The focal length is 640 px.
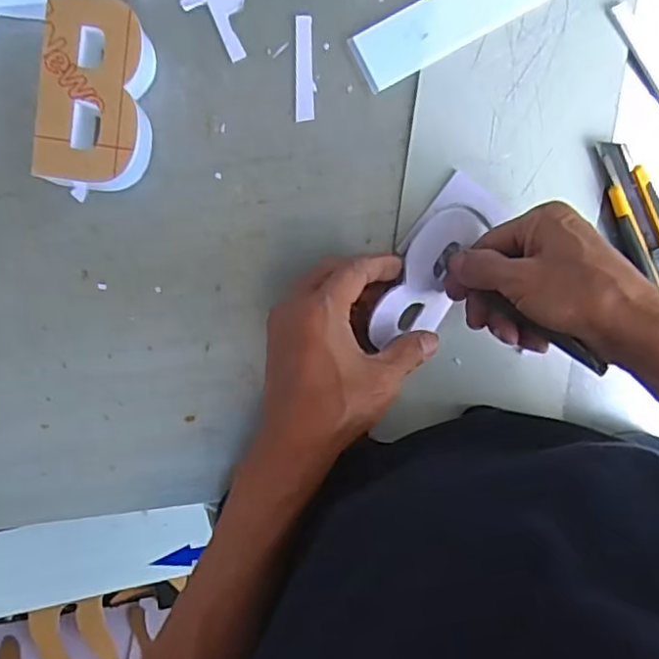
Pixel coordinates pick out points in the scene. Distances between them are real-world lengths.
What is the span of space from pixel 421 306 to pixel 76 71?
26.0 cm

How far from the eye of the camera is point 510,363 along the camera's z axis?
463mm

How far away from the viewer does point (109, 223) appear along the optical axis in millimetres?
431

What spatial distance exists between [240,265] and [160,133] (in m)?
0.102

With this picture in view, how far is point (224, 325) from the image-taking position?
0.446m

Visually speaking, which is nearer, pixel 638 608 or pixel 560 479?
pixel 638 608

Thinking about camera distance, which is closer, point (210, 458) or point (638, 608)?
point (638, 608)

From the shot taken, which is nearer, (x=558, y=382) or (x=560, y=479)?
(x=560, y=479)

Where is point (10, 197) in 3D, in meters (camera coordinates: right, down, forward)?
(-0.212, -0.088, 0.426)

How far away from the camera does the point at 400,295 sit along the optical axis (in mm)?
424

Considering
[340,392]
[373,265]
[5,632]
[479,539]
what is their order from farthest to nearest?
[5,632], [373,265], [340,392], [479,539]

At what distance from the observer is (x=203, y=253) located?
0.439m

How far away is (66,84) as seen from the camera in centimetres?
38.1

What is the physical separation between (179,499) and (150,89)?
285mm

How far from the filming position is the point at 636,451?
0.325 metres

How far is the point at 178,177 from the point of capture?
1.412 feet

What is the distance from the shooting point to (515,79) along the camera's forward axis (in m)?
0.435

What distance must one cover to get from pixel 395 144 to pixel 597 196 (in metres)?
0.146

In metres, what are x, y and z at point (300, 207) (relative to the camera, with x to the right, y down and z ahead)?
(-0.020, -0.084, 0.439)

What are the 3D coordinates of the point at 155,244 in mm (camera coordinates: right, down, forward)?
(-118, -58, 436)

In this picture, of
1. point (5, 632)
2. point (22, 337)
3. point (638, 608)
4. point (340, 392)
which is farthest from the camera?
point (5, 632)

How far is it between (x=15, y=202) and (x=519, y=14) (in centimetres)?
35.9

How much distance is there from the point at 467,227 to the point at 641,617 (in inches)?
10.60
